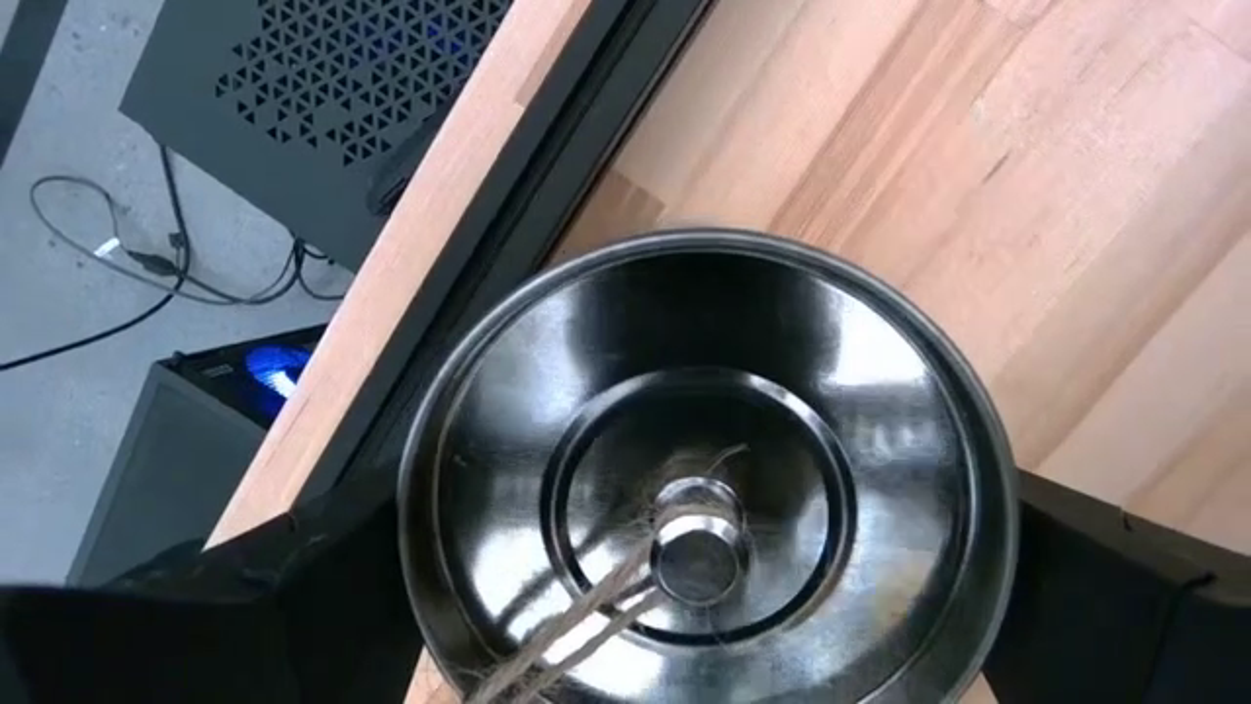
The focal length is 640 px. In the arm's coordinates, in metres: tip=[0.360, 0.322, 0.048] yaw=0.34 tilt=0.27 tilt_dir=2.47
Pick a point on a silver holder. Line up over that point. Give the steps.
Silver holder: at (698, 562)
Spot straight below the gripper: (689, 468)
Offset right in the picture ≈ 0.003 m
Offset up in the picture ≈ -0.002 m
Picture right, in the arm's axes = (cos(yaw), sin(yaw)) = (cos(0.34), sin(0.34)) = (0.943, 0.333)
Picture up, in the arm's axes = (-sin(yaw), cos(yaw)) = (-0.333, 0.943)
Move = offset right * picture right + offset up * picture up = 0.003 * (0.943, 0.333) + (-0.002) * (-0.333, 0.943) = (0.003, -0.001) m
Goal = tip + move = (0.360, 0.322) + (0.003, -0.001) = (0.363, 0.321) m
Distance to move = sqrt(0.003^2 + (-0.001)^2) = 0.003 m
Lined up to begin with (within 0.02 m)? 0.003 < 0.02, so yes
